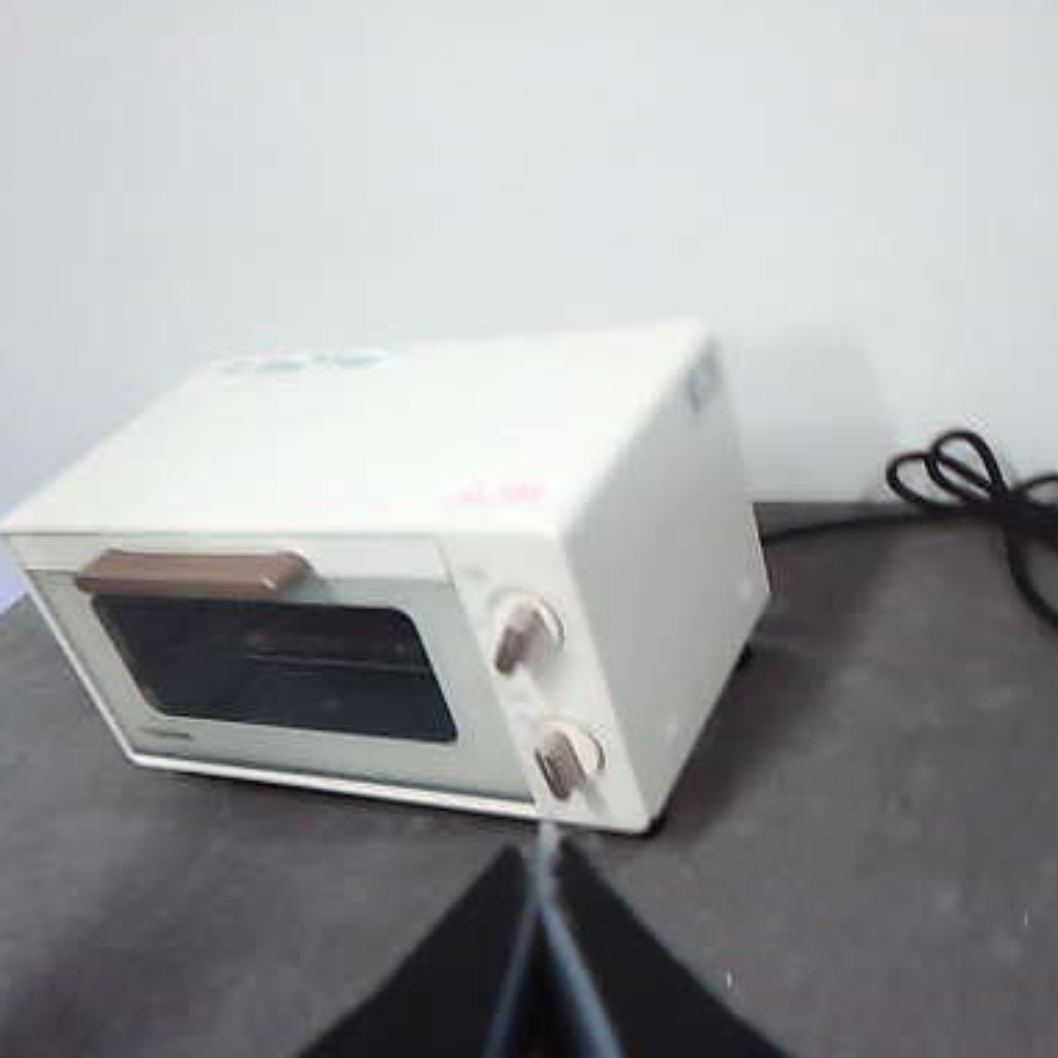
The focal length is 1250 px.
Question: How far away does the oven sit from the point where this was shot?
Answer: roughly 0.565 m

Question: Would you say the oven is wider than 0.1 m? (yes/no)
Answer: yes

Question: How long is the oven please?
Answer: roughly 0.417 m

